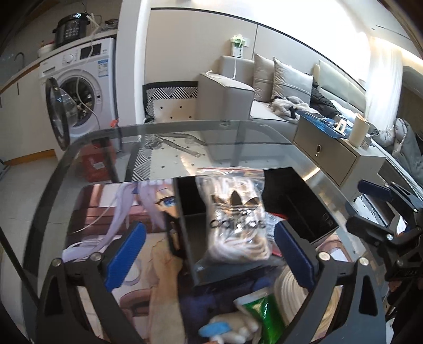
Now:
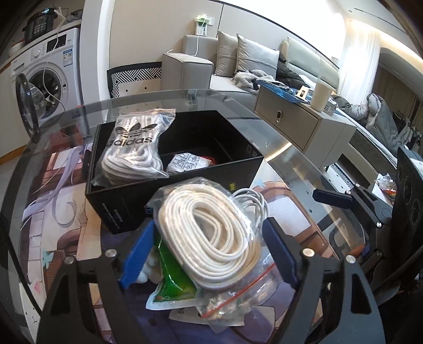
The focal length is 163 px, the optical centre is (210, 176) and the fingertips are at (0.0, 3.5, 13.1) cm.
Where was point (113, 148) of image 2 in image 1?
[221, 231]
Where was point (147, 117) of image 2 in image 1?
[239, 180]
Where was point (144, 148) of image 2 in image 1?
[258, 234]
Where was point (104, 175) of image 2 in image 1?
[209, 259]
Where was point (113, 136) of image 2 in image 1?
[213, 210]
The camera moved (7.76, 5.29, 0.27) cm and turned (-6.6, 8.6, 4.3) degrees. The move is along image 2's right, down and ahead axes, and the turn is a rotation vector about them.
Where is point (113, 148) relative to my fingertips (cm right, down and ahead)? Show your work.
In image 1: (221, 231)
Lens distortion: too large to triangulate
Estimated depth: about 12.1 cm
Right of the camera: about -8.4 cm
Down from the camera: about -2.4 cm
Offset = (right, down, depth) - fingertips = (-8.4, -2.4, 12.1) - (0.0, 3.5, 13.1) = (-8.4, -5.9, -1.0) cm
Is that point where the fingertips would close? no
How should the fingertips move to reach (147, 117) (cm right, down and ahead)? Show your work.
In image 1: (239, 180)
Lens distortion: too large to triangulate
Estimated depth: about 16.7 cm
Right of the camera: about -7.2 cm
Down from the camera: about -6.7 cm
Offset = (right, down, depth) - fingertips = (-7.2, -6.7, 16.7) - (0.0, 3.5, 13.1) = (-7.2, -10.2, 3.6) cm
Is that point where the fingertips would close? no
